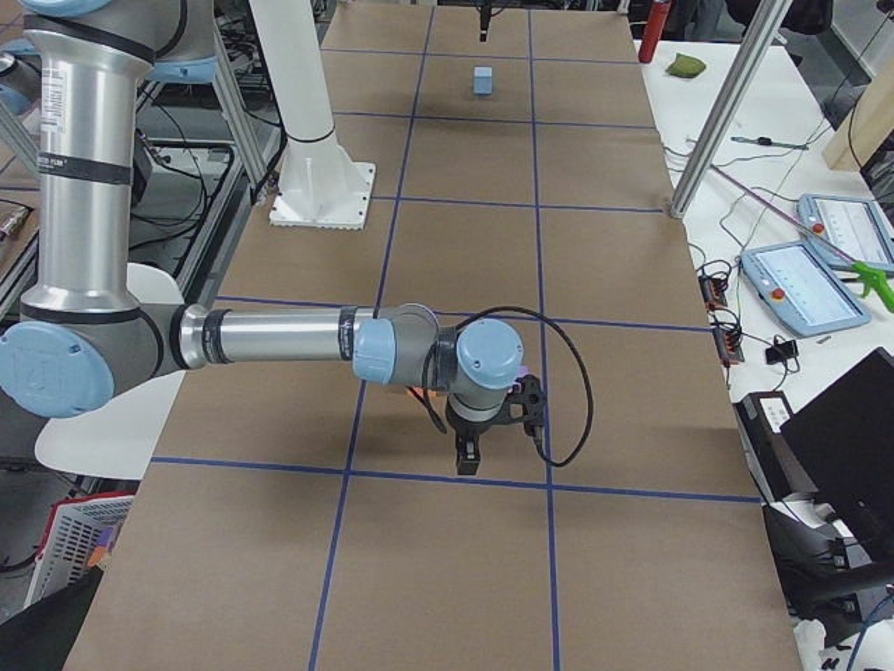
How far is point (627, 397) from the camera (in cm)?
111.7
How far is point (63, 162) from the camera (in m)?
0.539
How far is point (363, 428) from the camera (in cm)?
107.5
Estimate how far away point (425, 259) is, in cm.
134.4
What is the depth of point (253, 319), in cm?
72.2
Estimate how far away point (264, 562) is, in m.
0.926
